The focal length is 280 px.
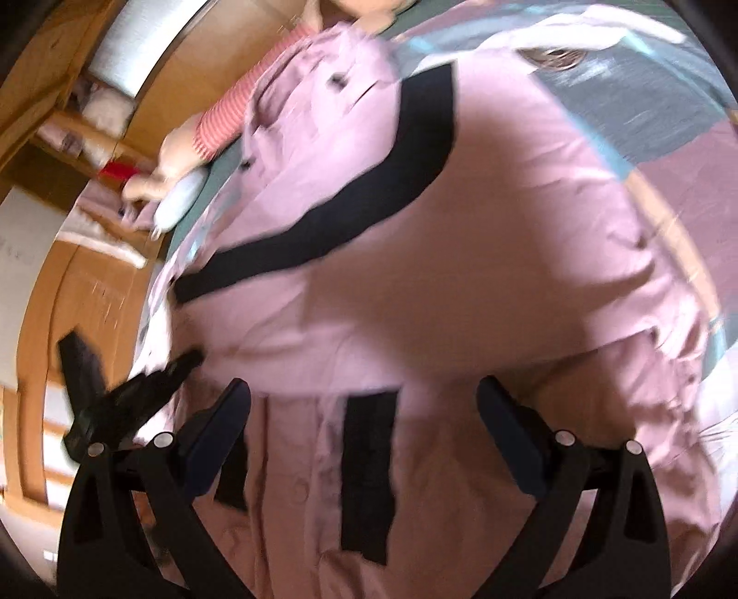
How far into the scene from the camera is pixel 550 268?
10.7 centimetres

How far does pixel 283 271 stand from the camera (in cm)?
21.1

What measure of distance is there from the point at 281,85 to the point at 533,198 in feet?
1.478

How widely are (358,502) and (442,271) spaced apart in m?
0.132

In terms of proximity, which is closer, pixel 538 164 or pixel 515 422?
pixel 515 422

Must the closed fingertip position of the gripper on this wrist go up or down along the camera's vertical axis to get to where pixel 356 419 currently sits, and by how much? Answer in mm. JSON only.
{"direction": "down", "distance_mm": 29}

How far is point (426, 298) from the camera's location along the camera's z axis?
0.469 ft

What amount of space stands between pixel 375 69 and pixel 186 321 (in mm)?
341

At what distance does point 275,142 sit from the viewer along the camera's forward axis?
12.08 inches

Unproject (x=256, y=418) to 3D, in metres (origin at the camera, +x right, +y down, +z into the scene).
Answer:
(-0.088, 0.095, 0.204)

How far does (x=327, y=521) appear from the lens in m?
0.130

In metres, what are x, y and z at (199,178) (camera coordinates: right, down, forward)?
(-0.567, -0.419, 0.784)

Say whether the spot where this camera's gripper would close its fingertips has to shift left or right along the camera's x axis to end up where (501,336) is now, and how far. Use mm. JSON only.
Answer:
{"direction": "right", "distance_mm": 58}

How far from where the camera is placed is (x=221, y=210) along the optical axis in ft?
1.717

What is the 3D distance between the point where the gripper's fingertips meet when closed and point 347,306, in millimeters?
54

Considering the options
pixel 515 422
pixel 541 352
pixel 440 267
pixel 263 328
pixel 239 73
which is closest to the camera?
pixel 515 422

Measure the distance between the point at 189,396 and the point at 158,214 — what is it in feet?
2.870

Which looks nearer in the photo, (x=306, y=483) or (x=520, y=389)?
(x=520, y=389)

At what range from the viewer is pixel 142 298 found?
74.4cm

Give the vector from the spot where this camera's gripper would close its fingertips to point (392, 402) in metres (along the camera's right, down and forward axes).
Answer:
(0.013, 0.016, 0.010)

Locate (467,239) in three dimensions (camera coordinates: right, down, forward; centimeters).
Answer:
(5.3, -3.2, 13.9)

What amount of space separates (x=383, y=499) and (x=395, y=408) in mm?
49

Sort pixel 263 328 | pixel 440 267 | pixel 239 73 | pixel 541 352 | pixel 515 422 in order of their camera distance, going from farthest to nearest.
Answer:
pixel 239 73 > pixel 263 328 > pixel 440 267 > pixel 541 352 > pixel 515 422

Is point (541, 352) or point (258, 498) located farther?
point (258, 498)

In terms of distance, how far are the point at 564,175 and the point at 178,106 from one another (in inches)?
52.31

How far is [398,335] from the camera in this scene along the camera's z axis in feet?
0.478

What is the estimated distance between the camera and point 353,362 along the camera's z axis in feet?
0.516
